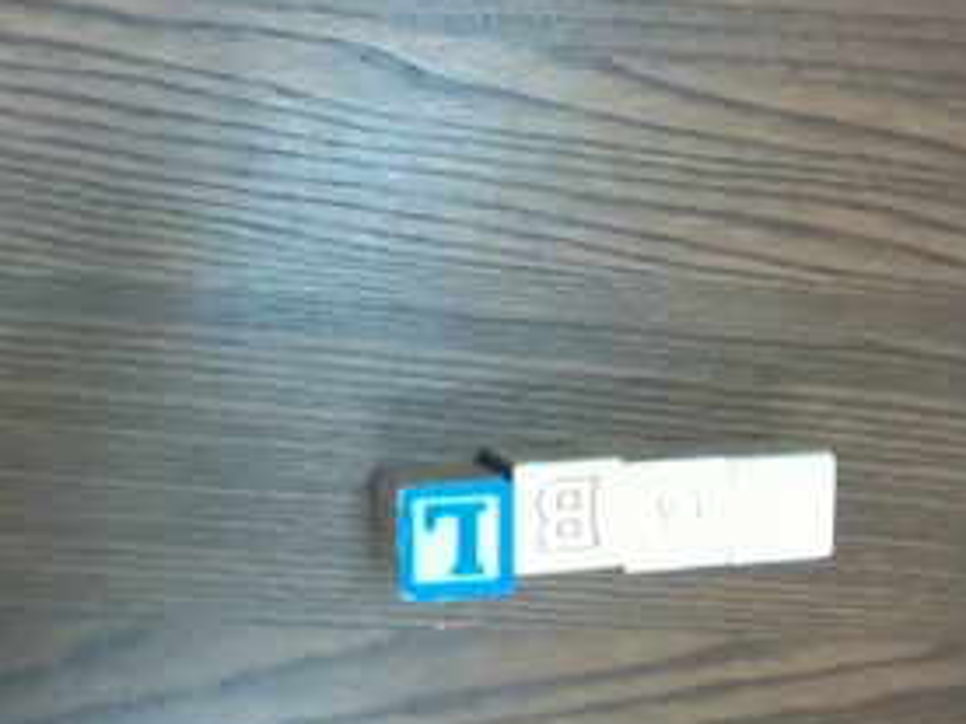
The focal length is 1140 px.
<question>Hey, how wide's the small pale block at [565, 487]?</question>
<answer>2.5 cm</answer>
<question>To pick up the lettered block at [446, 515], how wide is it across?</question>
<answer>3.0 cm</answer>
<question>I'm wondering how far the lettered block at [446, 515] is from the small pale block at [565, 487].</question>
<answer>3.2 cm</answer>
